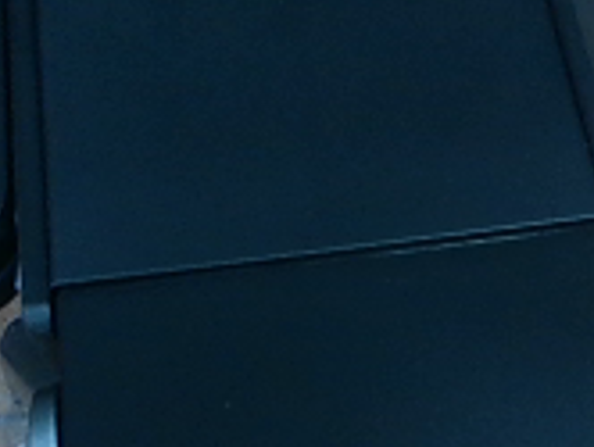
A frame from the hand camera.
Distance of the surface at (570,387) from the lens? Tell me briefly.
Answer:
About 19.7 centimetres from the camera.
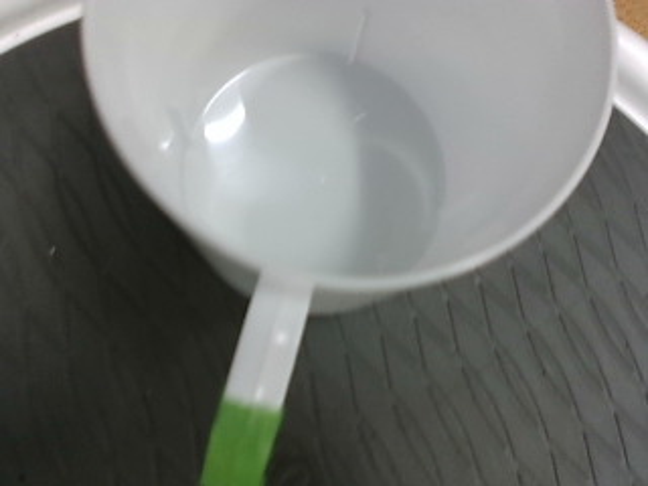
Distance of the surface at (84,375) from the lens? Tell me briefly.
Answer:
About 14.7 centimetres from the camera.
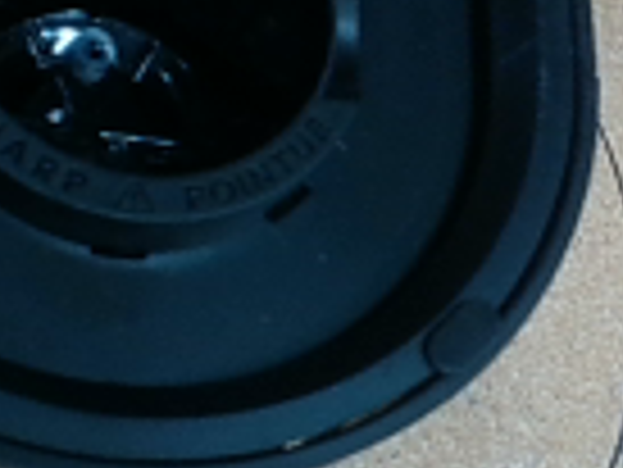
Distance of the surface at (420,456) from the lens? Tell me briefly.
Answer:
About 45.3 centimetres from the camera.
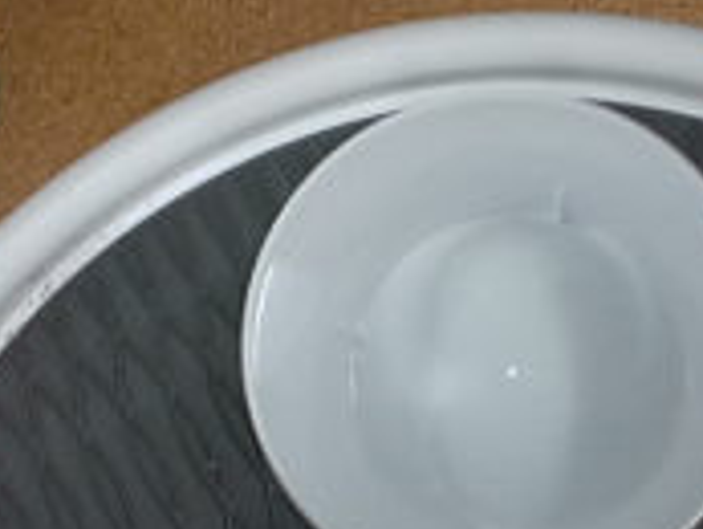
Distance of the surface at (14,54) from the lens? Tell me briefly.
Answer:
About 47.5 centimetres from the camera.
